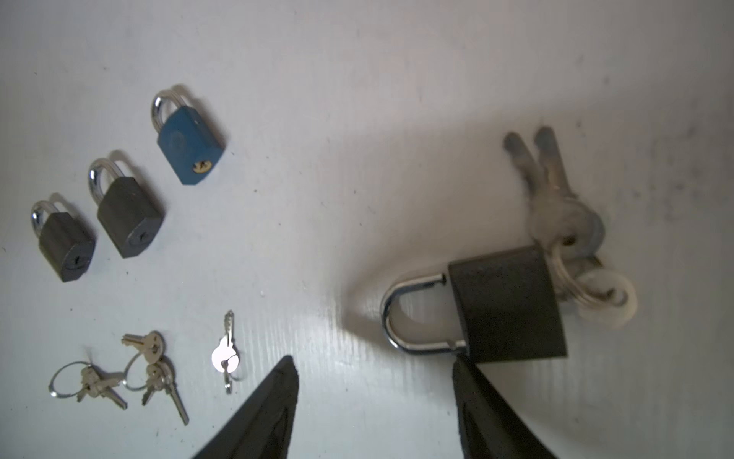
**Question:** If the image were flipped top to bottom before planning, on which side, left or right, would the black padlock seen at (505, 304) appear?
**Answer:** Right

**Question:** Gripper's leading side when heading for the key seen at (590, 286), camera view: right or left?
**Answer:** Right

